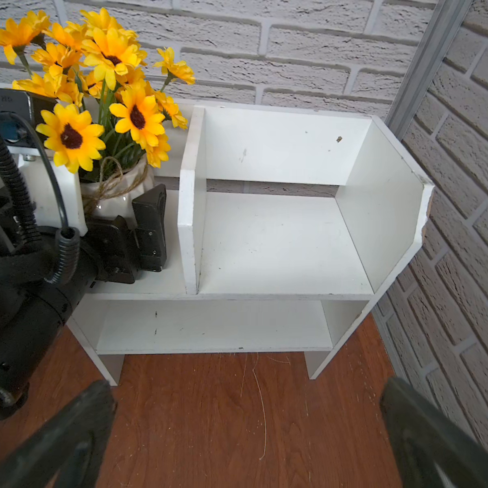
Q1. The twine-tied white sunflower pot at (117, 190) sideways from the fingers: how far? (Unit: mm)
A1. left: 111 mm

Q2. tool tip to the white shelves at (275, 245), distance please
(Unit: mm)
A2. 227 mm

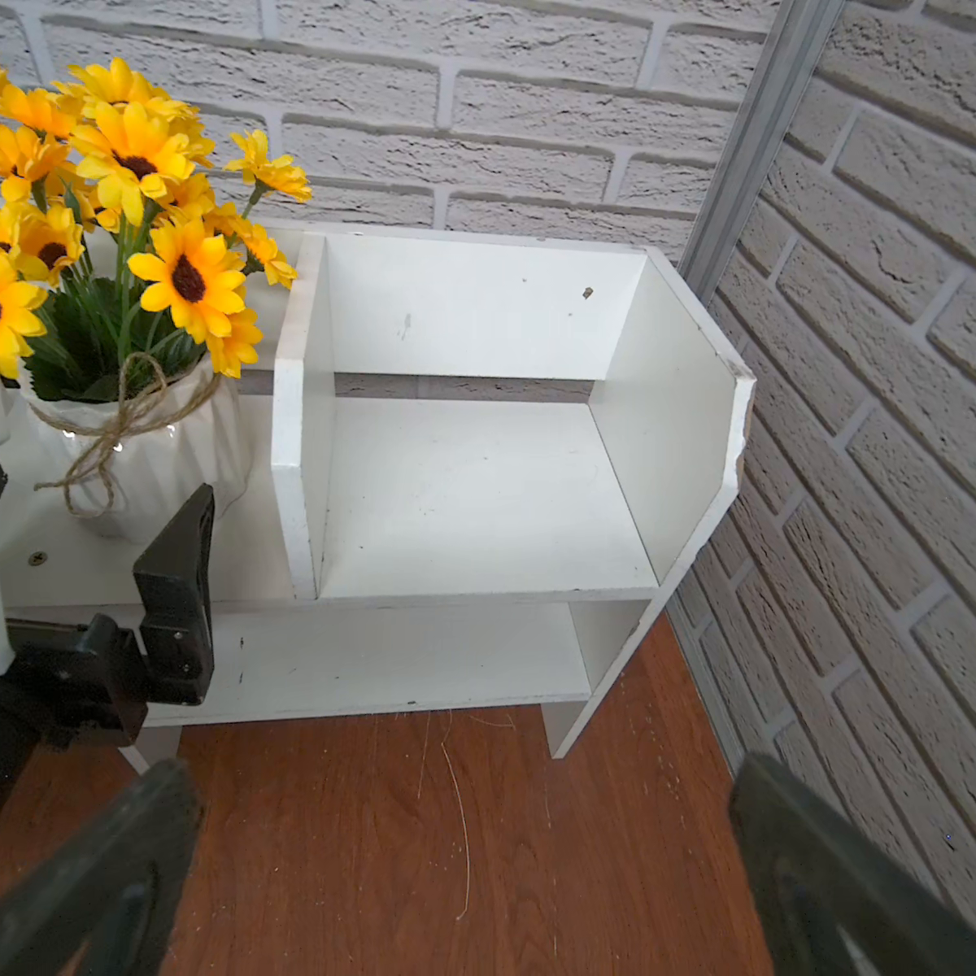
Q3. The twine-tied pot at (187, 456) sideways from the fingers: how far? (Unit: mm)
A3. left: 132 mm

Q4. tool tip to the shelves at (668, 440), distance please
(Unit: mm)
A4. 233 mm

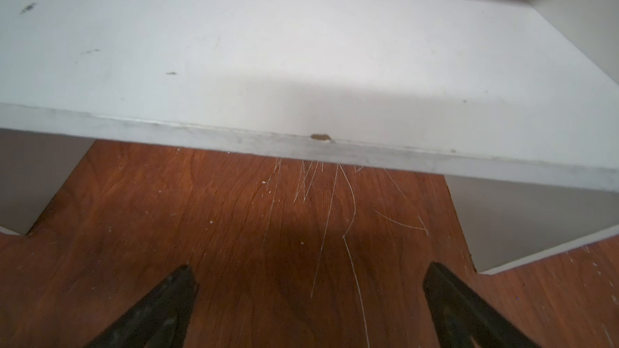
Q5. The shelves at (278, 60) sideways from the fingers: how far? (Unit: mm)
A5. left: 14 mm

